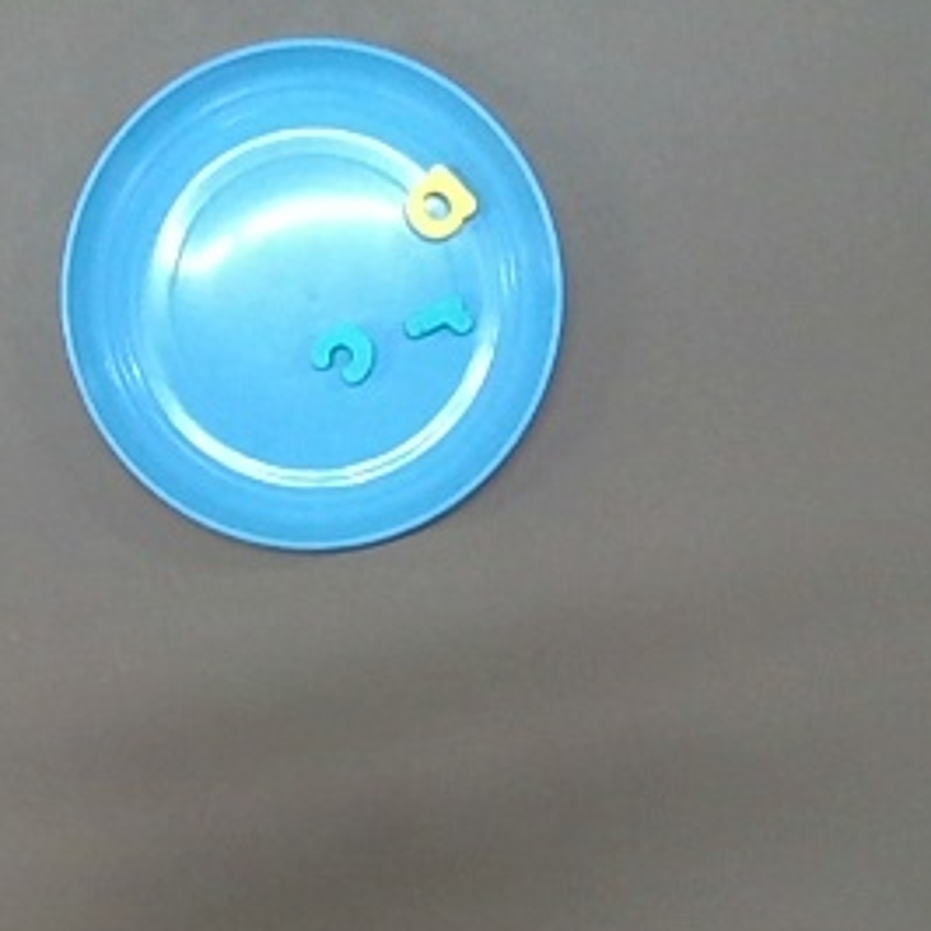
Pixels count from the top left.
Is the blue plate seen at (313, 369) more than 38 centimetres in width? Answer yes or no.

No

